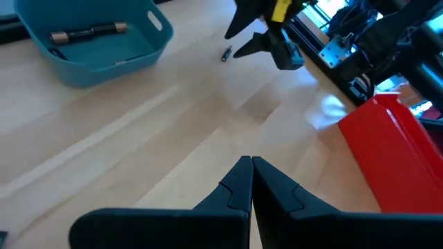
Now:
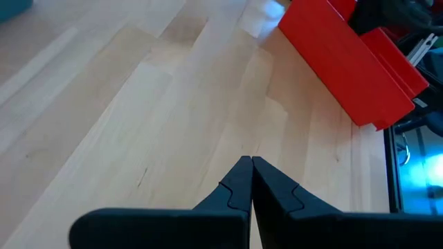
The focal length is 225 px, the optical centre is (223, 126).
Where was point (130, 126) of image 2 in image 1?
[194, 185]
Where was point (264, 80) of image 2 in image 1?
[316, 172]
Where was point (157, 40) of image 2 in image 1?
[234, 112]
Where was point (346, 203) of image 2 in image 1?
out of view
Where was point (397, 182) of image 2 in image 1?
out of view
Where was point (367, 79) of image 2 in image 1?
[423, 204]
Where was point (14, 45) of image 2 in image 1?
[131, 92]
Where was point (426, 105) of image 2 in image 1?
out of view
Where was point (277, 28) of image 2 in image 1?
[337, 124]
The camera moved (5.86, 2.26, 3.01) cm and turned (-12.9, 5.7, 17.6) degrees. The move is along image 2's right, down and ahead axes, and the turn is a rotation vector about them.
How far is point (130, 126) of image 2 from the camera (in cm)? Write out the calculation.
Same point in image 1: (194, 185)
Lens distortion: small
Without the rotation = (194, 185) rotated by (12.9, -5.7, -17.6) degrees = (184, 143)
Parallax in x = 184 - 130 = 54 px
Pixels from centre = 184 - 223 = -39 px
Depth = (focal length * move right - pixels from centre * move ahead) / parallax = (225 * 5.86 - (-39) * 3.01) / 54 = (1318.5 - (-117.39)) / 54 = 1435.89 / 54 = 26.6 cm
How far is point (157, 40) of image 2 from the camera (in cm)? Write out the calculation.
Same point in image 1: (234, 112)
Lens distortion: small
Without the rotation = (234, 112) rotated by (12.9, -5.7, -17.6) degrees = (199, 61)
Parallax in x = 199 - 157 = 42 px
Pixels from centre = 199 - 223 = -24 px
Depth = (focal length * move right - pixels from centre * move ahead) / parallax = (225 * 5.86 - (-24) * 3.01) / 42 = (1318.5 - (-72.24)) / 42 = 1390.74 / 42 = 33.1 cm
